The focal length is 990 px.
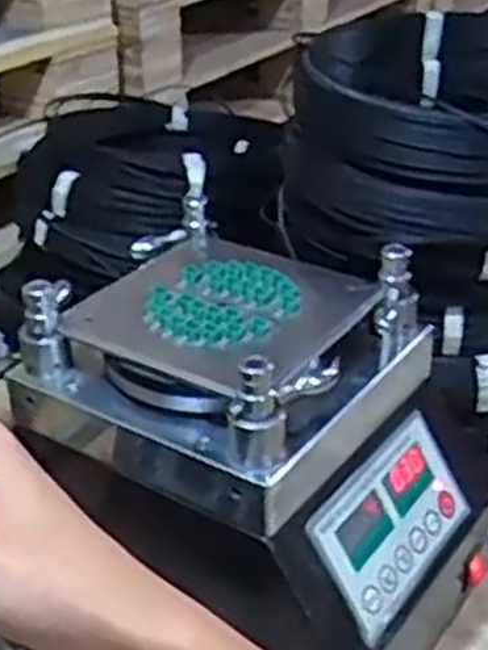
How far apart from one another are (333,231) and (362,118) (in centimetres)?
10.3

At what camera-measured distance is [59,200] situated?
1.003 meters

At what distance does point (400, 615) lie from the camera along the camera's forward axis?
657 millimetres

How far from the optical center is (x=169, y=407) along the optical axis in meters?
0.640

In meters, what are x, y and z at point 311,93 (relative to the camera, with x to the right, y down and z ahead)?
(0.055, -0.190, 0.811)

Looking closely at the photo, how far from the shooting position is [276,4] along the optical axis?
1.632m

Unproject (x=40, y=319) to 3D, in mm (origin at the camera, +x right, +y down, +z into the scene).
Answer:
(-138, -4, 663)

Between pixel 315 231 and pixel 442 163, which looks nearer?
pixel 442 163

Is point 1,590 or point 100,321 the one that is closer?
point 1,590

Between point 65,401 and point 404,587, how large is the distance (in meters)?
0.259

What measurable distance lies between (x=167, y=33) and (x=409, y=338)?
2.454 ft

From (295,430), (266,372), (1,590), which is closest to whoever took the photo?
(1,590)

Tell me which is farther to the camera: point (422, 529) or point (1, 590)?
point (422, 529)

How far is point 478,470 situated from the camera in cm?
89.8

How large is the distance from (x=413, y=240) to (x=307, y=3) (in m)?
0.953

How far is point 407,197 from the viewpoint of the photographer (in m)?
0.777

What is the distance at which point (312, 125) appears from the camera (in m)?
0.817

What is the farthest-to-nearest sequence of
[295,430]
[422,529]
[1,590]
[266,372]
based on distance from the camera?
[422,529] > [295,430] > [266,372] > [1,590]

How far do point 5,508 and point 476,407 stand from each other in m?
0.613

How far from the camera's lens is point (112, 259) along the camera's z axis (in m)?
0.983

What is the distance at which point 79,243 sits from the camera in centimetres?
99.8

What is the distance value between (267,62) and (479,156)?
3.045 feet

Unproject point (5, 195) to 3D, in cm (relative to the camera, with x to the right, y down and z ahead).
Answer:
(-26.8, -14.7, 110.2)
